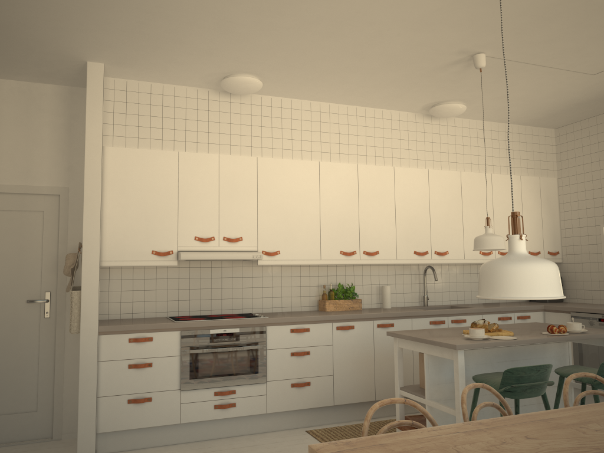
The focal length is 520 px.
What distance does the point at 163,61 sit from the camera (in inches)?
155

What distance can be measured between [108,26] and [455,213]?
3661mm

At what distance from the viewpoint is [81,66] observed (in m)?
4.03

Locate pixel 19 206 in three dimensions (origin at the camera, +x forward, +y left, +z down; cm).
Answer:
(424, 229, -13)

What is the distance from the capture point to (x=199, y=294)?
4673 mm

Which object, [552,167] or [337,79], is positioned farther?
[552,167]

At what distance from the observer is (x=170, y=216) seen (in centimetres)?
431

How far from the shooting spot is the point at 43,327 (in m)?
4.22

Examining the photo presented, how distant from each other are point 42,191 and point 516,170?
4.72m

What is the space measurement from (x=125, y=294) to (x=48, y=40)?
206 centimetres

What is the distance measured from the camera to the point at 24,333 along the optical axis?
418cm

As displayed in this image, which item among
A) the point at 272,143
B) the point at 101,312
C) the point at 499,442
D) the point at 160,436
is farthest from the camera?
the point at 272,143

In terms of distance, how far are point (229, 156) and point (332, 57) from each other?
4.12 feet

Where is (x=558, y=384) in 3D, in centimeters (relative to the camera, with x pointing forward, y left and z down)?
(333, -164, 103)

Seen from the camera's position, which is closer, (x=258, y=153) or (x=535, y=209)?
(x=258, y=153)

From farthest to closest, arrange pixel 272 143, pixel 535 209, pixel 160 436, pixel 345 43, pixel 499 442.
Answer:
1. pixel 535 209
2. pixel 272 143
3. pixel 160 436
4. pixel 345 43
5. pixel 499 442

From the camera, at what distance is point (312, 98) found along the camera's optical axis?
4842mm

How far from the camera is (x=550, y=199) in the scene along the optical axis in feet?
19.3

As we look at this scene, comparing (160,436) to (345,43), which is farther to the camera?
(160,436)

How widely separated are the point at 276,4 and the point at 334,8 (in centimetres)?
35

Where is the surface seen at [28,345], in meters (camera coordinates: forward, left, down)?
(4.18, 2.18, 0.98)

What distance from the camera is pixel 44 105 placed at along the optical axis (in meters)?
4.35

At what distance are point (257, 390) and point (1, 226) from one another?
7.99 feet
